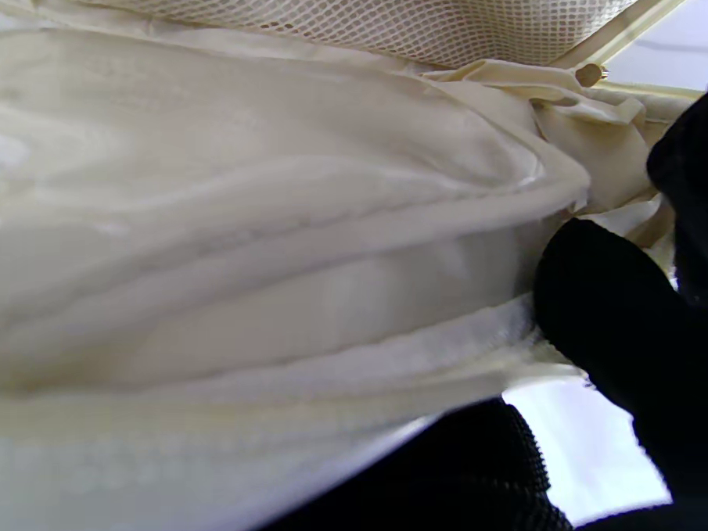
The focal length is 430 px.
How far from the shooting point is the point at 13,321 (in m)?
0.06

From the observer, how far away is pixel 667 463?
5.8 centimetres

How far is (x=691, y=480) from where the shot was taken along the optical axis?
0.182 ft

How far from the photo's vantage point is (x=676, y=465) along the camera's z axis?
57 millimetres
